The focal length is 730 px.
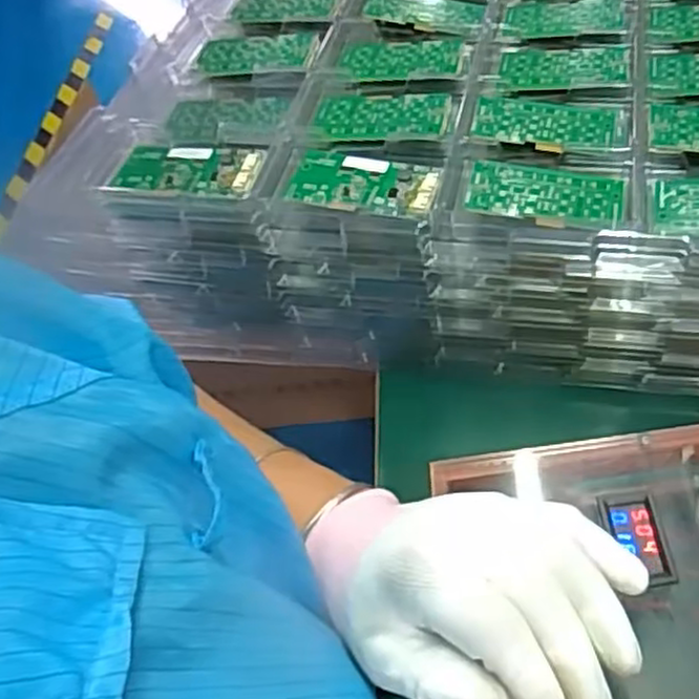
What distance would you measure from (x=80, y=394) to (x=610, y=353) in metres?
0.328

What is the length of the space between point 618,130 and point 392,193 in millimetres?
157

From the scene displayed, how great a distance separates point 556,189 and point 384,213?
10.7 cm

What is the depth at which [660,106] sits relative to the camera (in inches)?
17.66

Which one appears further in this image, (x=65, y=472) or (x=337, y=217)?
(x=337, y=217)

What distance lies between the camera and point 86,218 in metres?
0.498

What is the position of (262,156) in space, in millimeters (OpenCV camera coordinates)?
(-55, -130, 500)

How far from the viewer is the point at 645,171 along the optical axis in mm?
421

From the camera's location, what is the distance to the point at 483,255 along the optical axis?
0.418m

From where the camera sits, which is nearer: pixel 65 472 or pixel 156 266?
pixel 65 472

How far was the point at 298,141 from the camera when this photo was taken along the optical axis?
504 mm

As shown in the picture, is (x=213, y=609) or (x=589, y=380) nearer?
(x=213, y=609)

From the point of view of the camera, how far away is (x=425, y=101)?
496mm

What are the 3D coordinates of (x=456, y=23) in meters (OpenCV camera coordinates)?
(0.084, -0.259, 0.556)

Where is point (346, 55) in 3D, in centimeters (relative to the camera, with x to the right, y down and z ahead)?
(-0.1, -22.5, 55.1)

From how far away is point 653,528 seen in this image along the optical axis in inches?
13.59

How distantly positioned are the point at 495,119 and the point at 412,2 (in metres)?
0.178

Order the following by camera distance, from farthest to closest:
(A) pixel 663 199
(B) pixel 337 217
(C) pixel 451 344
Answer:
(C) pixel 451 344 > (B) pixel 337 217 > (A) pixel 663 199

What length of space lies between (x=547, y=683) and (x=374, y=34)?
1.577 feet

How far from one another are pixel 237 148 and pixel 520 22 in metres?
0.241

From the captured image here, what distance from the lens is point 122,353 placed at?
29.5cm

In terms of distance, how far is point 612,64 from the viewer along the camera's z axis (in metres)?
0.485

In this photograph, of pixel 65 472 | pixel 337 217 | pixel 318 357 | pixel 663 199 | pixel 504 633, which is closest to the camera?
pixel 65 472
